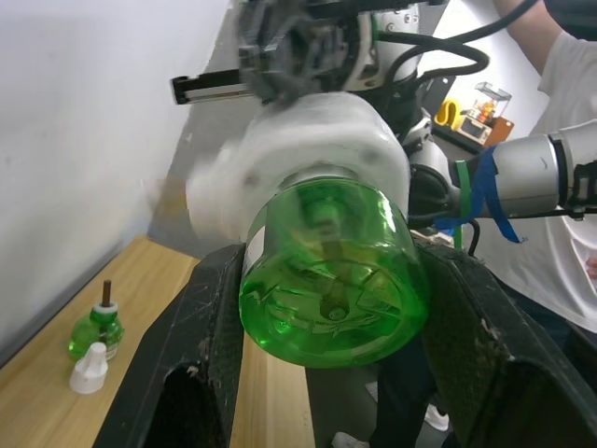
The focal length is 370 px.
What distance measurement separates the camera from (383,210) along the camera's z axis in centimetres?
8.6

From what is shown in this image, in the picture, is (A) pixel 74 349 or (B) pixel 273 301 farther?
(A) pixel 74 349

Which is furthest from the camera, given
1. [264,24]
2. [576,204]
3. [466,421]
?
[576,204]

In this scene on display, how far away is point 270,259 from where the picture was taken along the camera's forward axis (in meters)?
0.075

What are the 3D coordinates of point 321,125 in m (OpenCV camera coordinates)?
(0.007, -0.027, 0.104)

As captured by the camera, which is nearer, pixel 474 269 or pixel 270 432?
pixel 474 269

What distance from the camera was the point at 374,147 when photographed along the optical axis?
10.2cm

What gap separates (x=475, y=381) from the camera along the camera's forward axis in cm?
6.3

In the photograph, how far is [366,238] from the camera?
0.244ft

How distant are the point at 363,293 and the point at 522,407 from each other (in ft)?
0.111

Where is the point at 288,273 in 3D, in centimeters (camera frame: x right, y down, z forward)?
(-0.2, 1.0, 7.7)

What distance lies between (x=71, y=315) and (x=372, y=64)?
0.339m

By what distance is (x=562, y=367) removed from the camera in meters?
0.056

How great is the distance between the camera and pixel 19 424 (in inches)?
9.75

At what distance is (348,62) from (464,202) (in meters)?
0.175

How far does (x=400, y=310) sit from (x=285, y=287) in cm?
2.5

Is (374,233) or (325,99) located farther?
(325,99)

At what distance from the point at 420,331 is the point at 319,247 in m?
0.032

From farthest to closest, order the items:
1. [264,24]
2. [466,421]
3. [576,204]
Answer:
[576,204], [264,24], [466,421]

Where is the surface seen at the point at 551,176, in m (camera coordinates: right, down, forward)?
(0.176, -0.031, 0.250)

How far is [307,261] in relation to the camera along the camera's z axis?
0.075 meters

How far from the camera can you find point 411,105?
0.738 ft

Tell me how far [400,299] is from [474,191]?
0.738 feet
